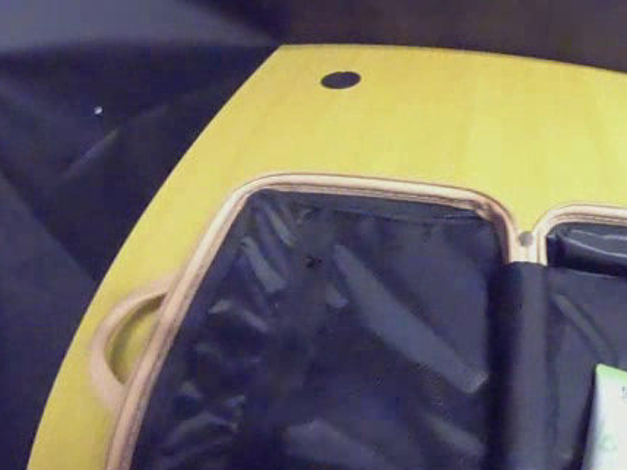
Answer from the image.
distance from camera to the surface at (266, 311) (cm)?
Its depth is about 29.6 centimeters.
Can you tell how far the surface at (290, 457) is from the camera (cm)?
The surface at (290, 457) sits about 22.3 centimeters away.
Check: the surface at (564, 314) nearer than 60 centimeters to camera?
Yes
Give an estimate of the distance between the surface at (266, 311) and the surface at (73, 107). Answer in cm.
Looks like 50.7 centimeters.
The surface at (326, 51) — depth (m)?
The depth is 0.654 meters.
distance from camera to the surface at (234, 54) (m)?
The depth is 0.675 meters.
